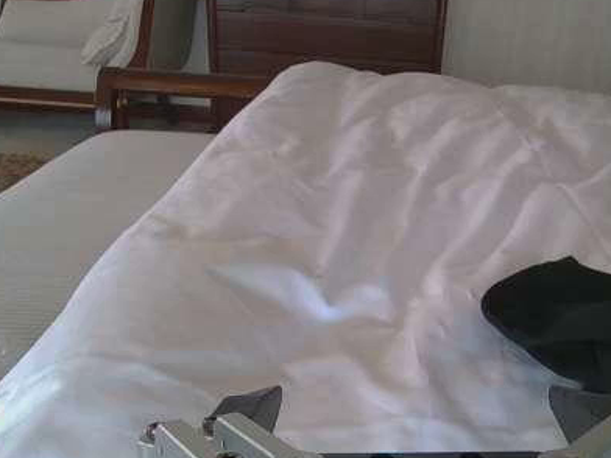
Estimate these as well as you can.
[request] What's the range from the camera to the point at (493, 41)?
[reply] about 3418 millimetres
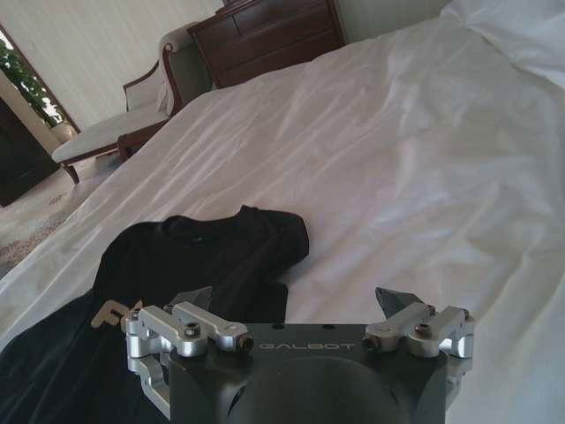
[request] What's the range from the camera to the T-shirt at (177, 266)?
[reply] about 539 millimetres
